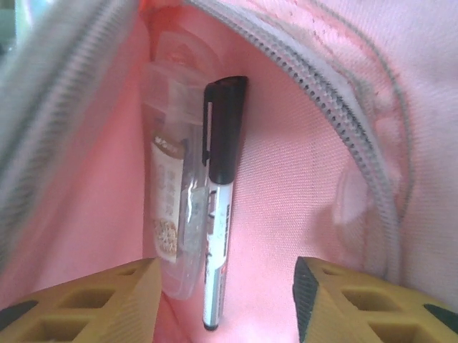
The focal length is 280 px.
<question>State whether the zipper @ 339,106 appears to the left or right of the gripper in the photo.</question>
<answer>Right.</answer>
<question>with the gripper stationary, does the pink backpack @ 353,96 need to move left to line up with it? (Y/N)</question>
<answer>Y.</answer>
